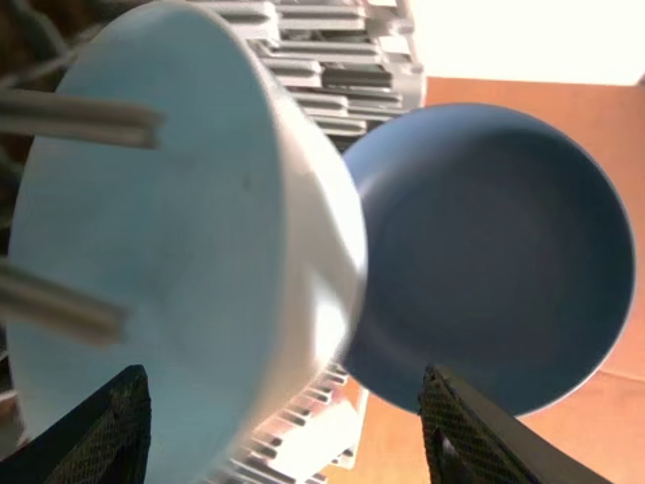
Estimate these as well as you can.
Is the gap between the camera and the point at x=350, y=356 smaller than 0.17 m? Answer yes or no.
no
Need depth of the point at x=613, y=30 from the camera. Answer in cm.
56.2 cm.
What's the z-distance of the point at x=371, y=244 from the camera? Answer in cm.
The camera is 34.2 cm from the point at x=371, y=244.
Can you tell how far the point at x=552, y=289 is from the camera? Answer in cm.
About 28.5 cm.
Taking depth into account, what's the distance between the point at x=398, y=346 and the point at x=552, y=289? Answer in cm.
They're about 10.7 cm apart.
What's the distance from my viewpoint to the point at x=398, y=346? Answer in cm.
Its depth is about 32.2 cm.
